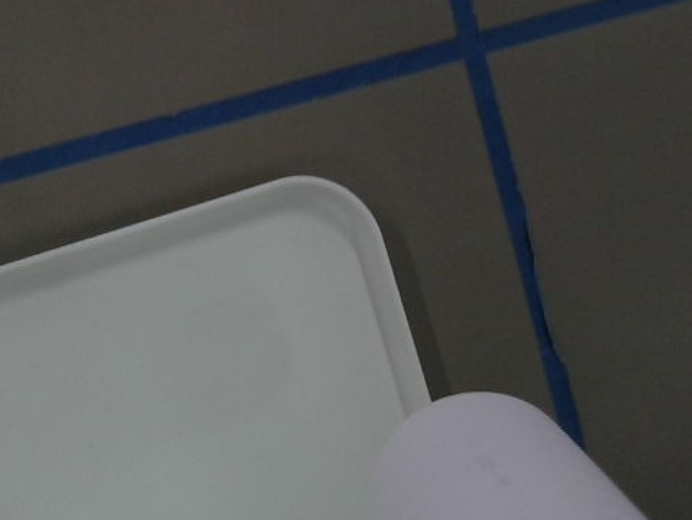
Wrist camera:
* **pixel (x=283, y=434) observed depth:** 29 cm
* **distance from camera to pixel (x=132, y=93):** 29 cm
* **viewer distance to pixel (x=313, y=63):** 30 cm
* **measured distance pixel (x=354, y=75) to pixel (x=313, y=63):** 2 cm
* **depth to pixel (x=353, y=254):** 29 cm
